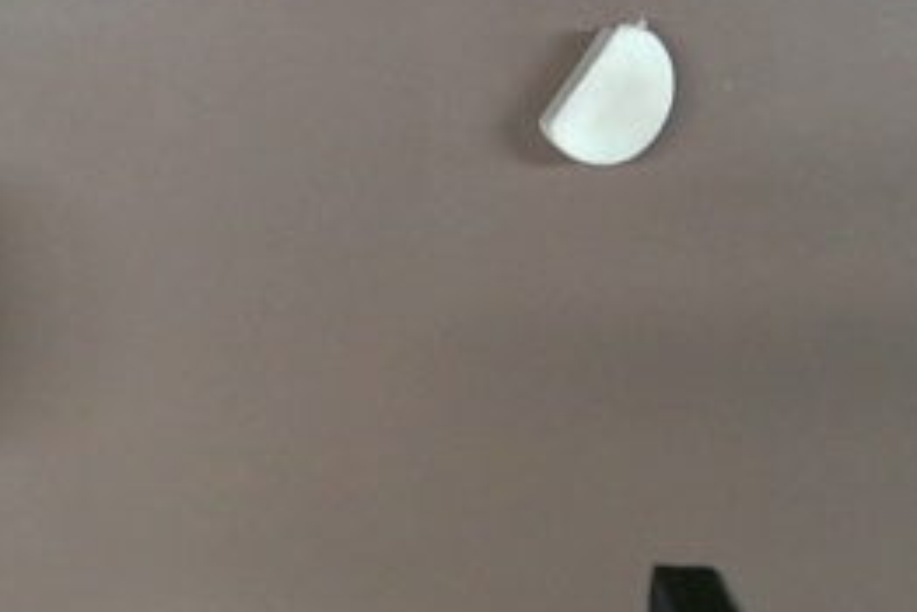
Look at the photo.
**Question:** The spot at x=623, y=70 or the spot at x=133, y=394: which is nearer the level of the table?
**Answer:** spot at x=133, y=394

